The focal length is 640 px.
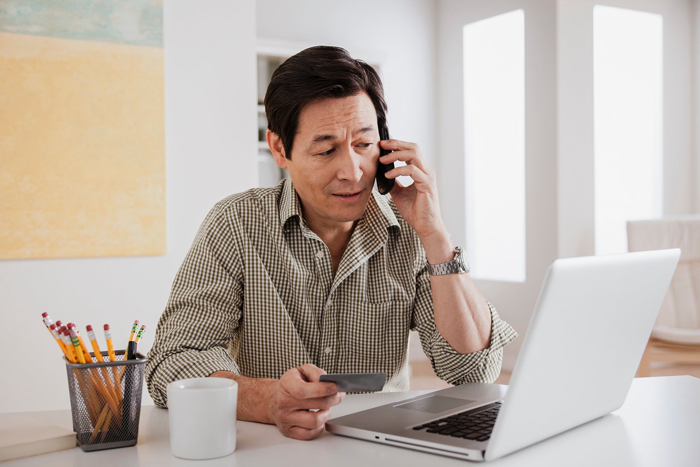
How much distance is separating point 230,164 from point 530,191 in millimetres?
2239

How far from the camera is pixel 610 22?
168 inches

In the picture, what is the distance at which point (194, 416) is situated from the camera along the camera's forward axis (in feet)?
2.59

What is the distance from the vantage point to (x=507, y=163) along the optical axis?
179 inches

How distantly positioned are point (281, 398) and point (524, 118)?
3.82 meters

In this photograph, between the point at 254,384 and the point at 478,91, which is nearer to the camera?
the point at 254,384

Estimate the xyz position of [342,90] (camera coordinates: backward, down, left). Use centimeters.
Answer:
(-133, -30, 1)

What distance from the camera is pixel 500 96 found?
4574 mm

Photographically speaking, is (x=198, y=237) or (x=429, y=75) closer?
(x=198, y=237)

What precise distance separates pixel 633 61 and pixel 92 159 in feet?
11.8

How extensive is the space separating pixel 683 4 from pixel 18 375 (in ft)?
15.5

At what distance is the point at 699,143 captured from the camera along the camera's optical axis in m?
4.55

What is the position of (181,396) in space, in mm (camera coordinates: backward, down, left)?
(-783, 200, 206)

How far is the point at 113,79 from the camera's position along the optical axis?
256 centimetres

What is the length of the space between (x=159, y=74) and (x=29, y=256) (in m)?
0.89

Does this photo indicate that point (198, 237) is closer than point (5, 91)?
Yes

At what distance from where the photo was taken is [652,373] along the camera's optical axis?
415 centimetres

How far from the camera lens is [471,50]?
4.76 meters

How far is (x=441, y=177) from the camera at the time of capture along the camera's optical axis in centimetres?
501

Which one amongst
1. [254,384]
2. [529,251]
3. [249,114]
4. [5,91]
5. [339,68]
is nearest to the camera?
[254,384]

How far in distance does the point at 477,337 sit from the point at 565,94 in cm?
316

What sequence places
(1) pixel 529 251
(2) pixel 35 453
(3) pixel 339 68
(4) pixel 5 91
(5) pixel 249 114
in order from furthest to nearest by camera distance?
(1) pixel 529 251 > (5) pixel 249 114 > (4) pixel 5 91 > (3) pixel 339 68 > (2) pixel 35 453

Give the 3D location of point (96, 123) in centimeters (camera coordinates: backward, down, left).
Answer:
(-253, -44, 100)
